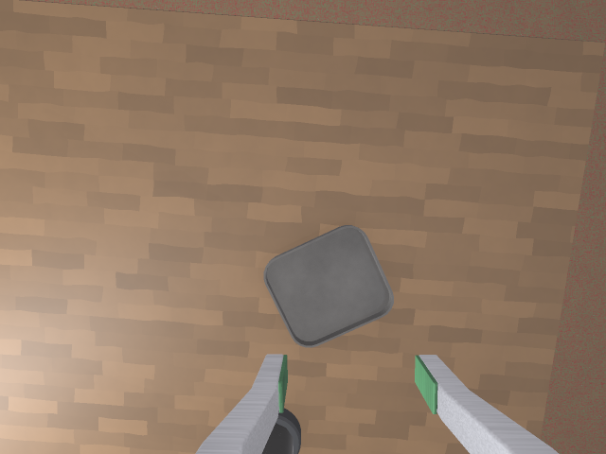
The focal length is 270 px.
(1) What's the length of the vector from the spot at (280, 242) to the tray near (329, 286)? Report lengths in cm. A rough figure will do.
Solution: 9cm
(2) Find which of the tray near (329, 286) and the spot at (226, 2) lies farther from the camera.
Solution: the spot at (226, 2)
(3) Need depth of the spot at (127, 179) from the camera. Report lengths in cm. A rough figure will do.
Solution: 38cm
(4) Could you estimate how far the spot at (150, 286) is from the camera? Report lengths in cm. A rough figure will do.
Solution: 40cm
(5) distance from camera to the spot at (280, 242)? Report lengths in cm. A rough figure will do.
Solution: 39cm
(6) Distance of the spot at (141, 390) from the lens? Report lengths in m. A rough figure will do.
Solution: 0.41m
